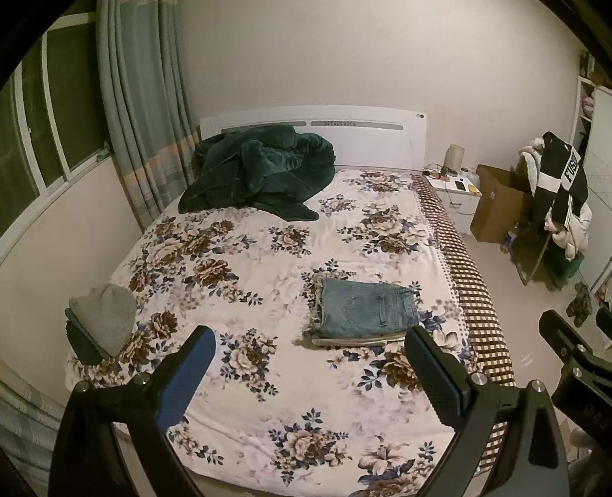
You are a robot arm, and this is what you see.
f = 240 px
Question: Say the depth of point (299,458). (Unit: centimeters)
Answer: 49.5

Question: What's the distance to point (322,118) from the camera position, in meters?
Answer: 1.791

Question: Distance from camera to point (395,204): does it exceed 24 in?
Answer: Yes

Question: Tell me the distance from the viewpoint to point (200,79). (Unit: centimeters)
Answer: 164.3

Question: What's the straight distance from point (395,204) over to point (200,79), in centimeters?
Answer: 198.8

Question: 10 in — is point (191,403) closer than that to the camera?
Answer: No

